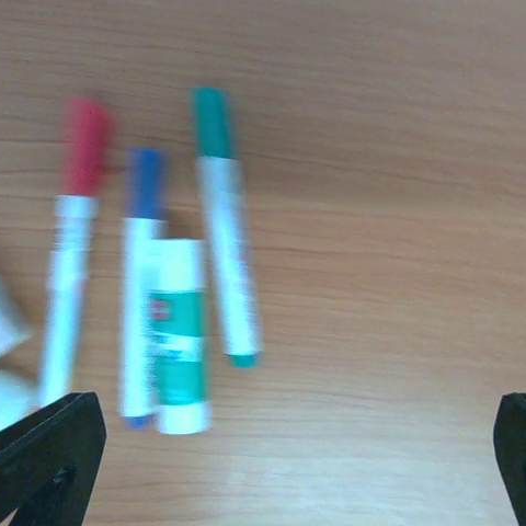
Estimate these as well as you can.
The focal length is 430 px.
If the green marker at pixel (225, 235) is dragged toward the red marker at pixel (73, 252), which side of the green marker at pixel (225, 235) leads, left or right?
left
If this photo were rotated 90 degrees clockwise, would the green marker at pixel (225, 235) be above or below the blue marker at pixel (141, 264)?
below
